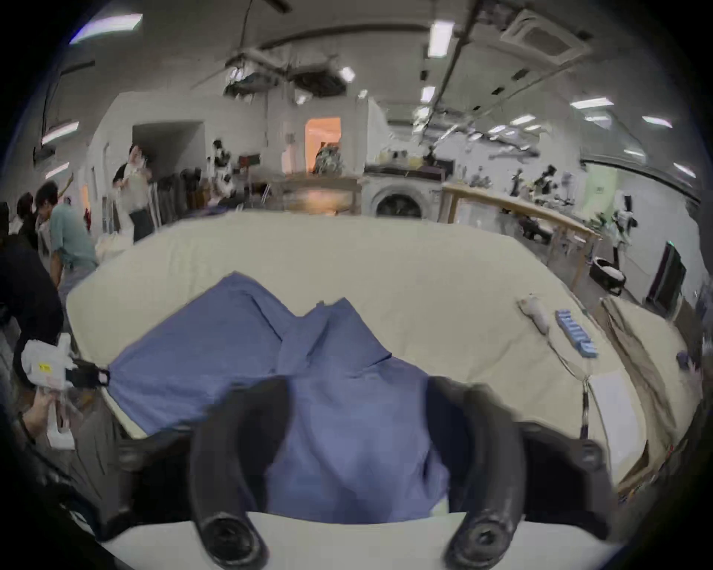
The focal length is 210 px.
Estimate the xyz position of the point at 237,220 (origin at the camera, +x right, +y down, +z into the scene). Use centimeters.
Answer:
(-64.9, -35.6, 100.6)

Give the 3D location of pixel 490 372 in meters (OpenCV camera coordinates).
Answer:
(0.221, 0.145, 0.285)

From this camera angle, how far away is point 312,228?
0.880 m

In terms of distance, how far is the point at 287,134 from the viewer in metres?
5.070

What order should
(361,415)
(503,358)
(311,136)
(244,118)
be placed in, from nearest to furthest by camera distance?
1. (361,415)
2. (503,358)
3. (244,118)
4. (311,136)

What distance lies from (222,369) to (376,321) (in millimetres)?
288

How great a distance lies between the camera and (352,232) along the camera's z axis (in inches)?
32.65

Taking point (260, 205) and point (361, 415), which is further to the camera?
point (260, 205)

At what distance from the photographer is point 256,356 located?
0.309m

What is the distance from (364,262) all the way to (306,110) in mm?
7032

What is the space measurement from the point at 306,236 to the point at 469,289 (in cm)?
60.0

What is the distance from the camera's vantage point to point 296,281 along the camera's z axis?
19.92 inches

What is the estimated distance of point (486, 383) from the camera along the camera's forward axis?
26.9cm

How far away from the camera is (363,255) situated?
0.641m

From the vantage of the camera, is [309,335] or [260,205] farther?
[260,205]

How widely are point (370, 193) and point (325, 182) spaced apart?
40.2 centimetres

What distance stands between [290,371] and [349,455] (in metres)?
0.150

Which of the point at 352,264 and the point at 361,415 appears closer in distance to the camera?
the point at 361,415

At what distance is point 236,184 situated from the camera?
4632 mm

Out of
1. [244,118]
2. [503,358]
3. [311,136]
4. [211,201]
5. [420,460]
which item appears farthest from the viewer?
[311,136]

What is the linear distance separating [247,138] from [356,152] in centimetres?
321.1

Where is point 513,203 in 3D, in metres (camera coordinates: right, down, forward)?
(1.191, -0.618, 1.230)

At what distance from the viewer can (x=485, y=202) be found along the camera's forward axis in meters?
1.314
